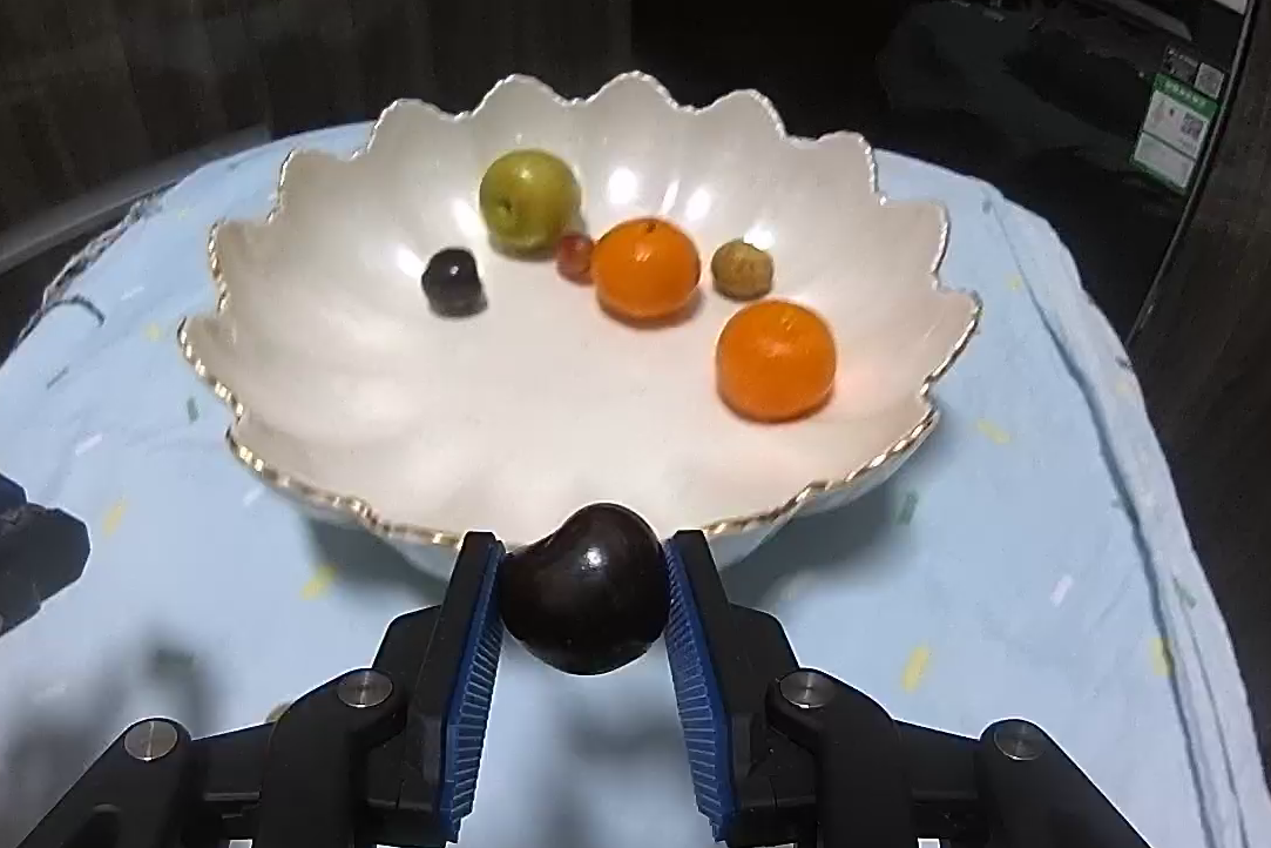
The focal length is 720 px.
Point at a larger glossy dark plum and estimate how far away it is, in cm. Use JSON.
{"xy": [587, 594], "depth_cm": 10.8}
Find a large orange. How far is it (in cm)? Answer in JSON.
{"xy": [777, 356], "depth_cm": 24.3}
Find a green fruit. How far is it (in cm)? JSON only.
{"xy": [528, 192], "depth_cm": 32.0}
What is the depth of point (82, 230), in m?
0.560
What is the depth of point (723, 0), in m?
0.609
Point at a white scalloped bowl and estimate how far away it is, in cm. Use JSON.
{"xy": [398, 419], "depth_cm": 26.7}
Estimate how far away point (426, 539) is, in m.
0.153
